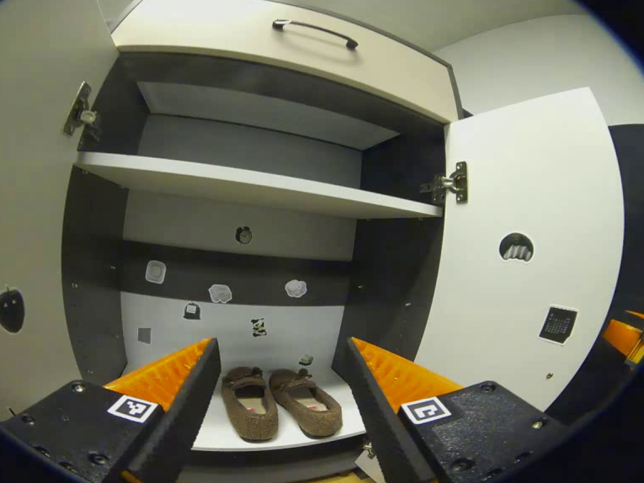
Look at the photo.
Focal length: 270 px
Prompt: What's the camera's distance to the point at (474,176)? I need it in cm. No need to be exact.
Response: 31

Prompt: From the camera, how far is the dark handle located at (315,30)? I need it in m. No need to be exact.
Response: 0.25

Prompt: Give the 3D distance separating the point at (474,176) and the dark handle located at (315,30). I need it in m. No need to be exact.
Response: 0.30

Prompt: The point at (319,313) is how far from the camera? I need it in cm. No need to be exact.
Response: 56

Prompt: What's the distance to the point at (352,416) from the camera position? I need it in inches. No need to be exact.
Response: 16

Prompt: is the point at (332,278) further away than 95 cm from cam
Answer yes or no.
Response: No

